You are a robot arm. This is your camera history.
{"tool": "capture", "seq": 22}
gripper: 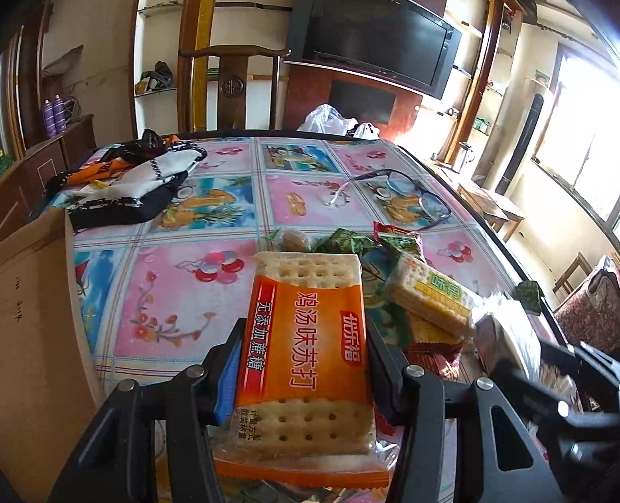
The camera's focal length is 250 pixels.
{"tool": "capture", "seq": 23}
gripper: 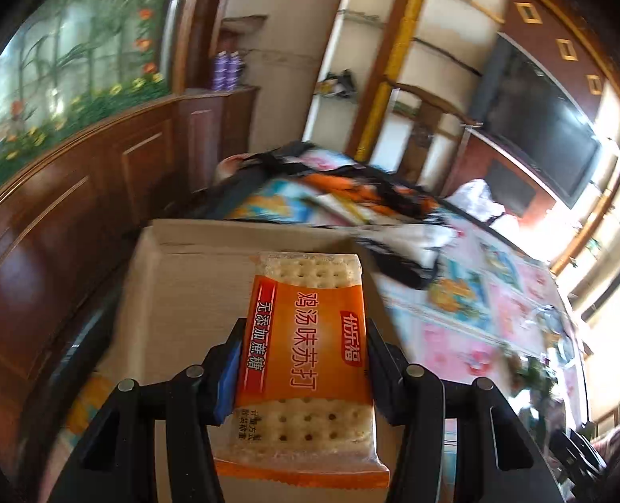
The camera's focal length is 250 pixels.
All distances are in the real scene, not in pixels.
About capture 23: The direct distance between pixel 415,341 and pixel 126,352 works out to 25.9 centimetres.
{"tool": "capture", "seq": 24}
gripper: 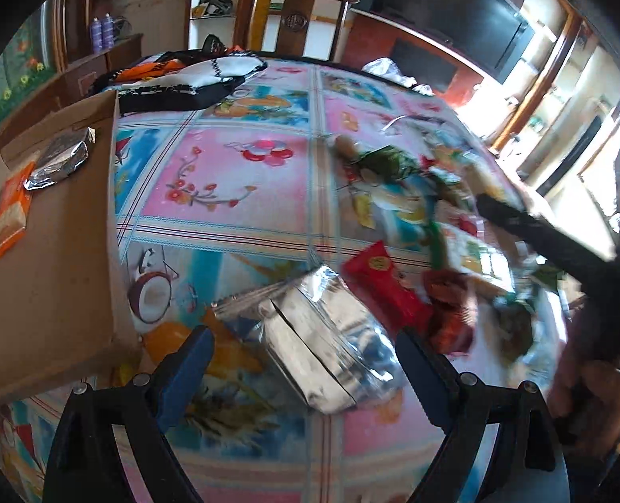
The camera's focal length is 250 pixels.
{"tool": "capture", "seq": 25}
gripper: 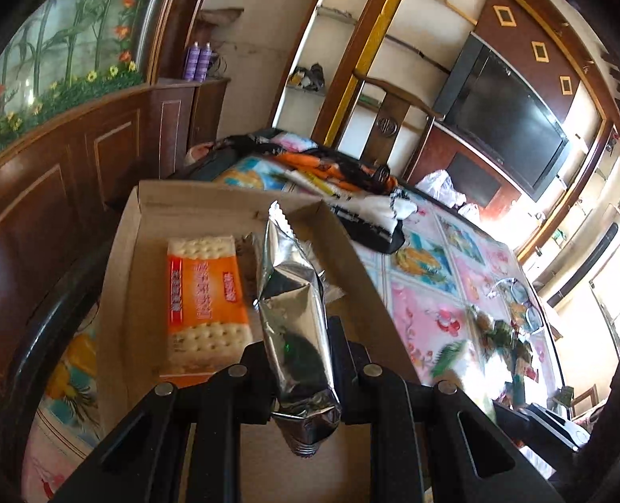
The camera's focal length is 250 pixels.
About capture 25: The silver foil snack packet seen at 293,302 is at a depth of 7.7 centimetres.
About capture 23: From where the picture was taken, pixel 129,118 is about 62.6 centimetres away.
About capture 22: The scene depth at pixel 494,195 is 141.1 centimetres.
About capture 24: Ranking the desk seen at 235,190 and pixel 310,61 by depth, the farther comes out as pixel 310,61.
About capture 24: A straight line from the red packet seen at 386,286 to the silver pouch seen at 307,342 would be 6.7 centimetres long.
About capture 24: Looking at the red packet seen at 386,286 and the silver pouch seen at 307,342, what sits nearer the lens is the silver pouch.
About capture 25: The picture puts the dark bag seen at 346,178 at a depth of 41.4 centimetres.
